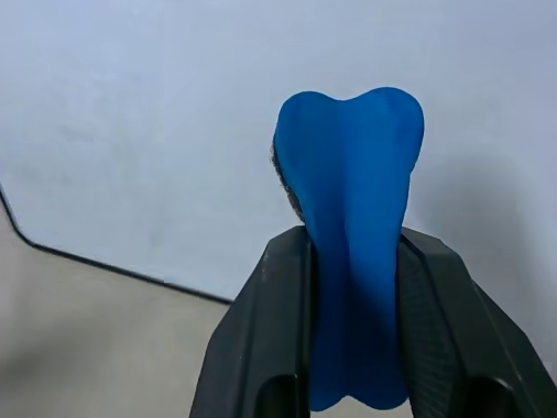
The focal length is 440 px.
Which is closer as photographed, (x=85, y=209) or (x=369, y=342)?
(x=369, y=342)

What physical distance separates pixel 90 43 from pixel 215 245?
0.329 ft

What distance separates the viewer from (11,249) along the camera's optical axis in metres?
0.254

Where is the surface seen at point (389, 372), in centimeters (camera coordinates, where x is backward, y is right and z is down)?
(-8.3, 2.1, 3.1)

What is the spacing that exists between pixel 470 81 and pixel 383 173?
0.064 metres

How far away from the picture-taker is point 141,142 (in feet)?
0.616

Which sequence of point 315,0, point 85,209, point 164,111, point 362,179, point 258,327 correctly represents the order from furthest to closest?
point 85,209
point 164,111
point 315,0
point 362,179
point 258,327

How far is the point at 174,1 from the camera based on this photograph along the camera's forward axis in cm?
14.6

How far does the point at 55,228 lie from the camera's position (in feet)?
0.788

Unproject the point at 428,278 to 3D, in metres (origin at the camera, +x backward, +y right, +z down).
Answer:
(-0.070, 0.025, 0.011)

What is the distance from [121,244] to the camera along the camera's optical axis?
0.755 ft

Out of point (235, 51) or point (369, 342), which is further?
point (235, 51)

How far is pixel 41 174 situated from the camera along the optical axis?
0.722 feet

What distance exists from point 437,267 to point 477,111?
3.15 inches

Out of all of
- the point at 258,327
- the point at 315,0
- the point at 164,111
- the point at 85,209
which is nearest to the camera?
the point at 258,327

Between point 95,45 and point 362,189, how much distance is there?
13.3 centimetres

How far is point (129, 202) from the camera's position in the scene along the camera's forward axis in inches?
8.30

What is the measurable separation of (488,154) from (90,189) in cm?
17.7

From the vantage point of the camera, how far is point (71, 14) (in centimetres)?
16.3

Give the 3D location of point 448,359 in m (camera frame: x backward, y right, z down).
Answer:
(-0.061, 0.024, 0.021)

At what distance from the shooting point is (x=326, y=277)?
8.3 centimetres

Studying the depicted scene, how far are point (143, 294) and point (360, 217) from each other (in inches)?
6.90

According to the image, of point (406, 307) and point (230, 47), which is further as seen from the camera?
point (230, 47)
